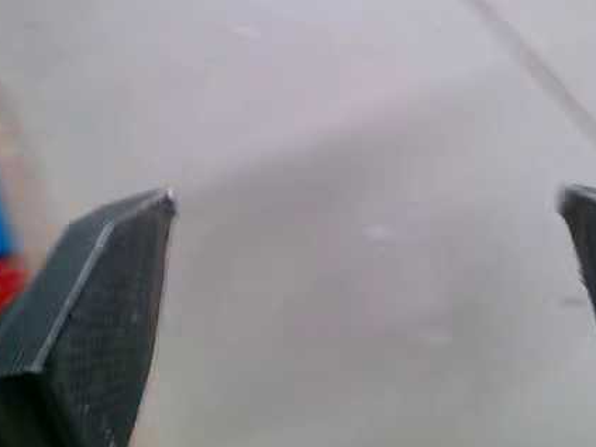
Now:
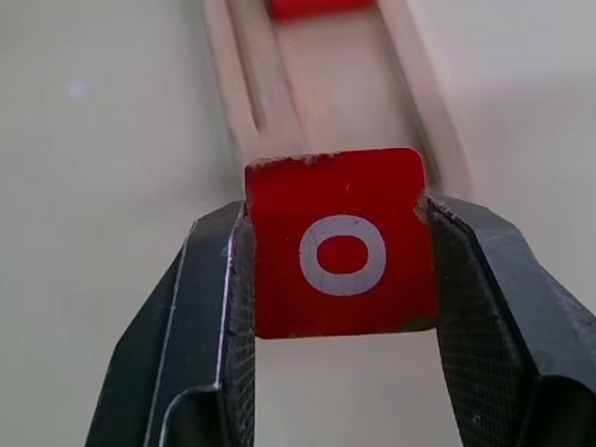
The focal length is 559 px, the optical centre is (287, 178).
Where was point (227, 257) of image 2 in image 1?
on the gripper
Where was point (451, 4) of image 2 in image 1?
hidden
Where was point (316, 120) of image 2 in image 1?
out of view
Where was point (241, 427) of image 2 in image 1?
on the gripper
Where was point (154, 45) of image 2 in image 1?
out of view
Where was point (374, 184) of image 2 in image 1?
out of view
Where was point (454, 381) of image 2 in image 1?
on the gripper
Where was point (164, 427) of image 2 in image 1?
on the gripper
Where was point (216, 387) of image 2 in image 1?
on the gripper
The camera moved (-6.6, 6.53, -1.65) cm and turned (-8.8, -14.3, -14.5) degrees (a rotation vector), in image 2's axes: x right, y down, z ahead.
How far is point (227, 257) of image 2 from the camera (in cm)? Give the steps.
Match in image 1: it moves with the camera, so can't triangulate
Estimated depth ≈ 7.8 cm
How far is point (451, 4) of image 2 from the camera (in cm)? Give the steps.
Match in image 1: hidden, so can't triangulate
Estimated depth ≈ 18.3 cm
